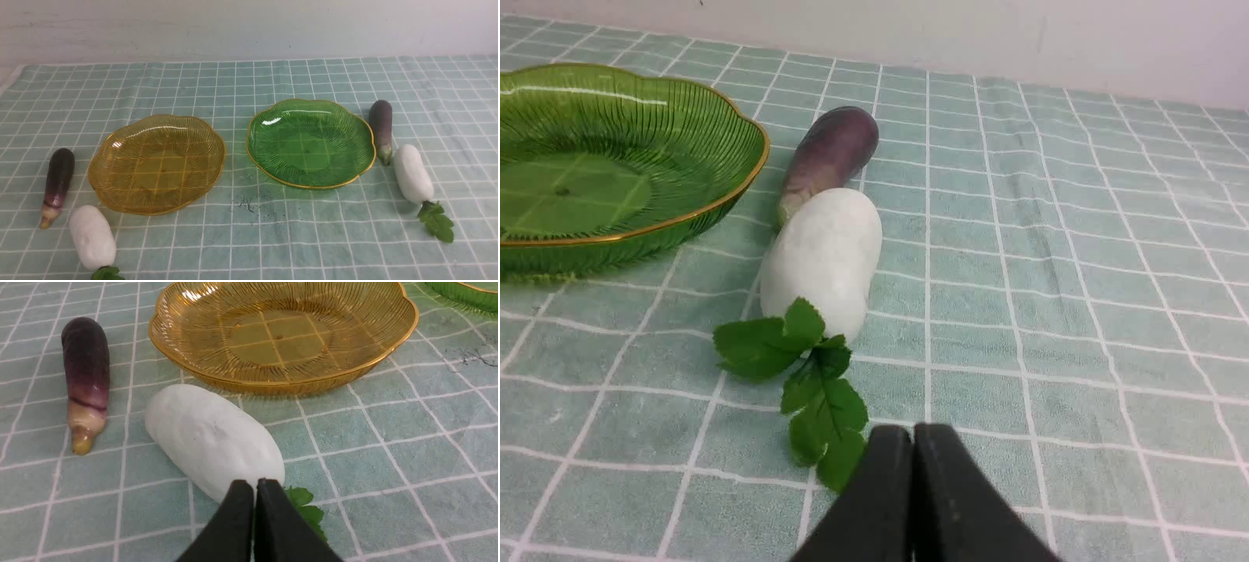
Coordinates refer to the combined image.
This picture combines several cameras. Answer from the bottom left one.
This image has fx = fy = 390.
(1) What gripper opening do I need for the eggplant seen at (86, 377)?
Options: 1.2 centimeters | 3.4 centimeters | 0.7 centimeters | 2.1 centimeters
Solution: 3.4 centimeters
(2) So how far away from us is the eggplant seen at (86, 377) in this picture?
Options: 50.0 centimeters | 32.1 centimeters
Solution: 32.1 centimeters
